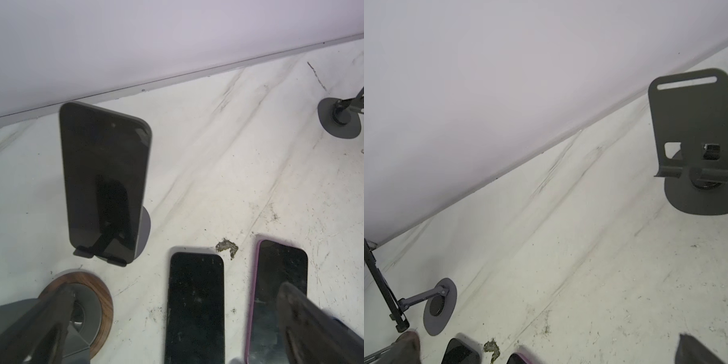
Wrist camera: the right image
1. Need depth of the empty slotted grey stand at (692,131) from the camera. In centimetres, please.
22.2 cm
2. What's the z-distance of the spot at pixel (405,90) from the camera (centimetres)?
40.9 cm
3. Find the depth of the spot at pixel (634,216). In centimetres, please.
30.5 cm
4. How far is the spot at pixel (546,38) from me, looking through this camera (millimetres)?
357 mm
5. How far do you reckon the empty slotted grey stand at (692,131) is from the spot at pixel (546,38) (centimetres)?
22.4 cm
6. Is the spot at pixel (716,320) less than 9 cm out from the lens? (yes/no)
no
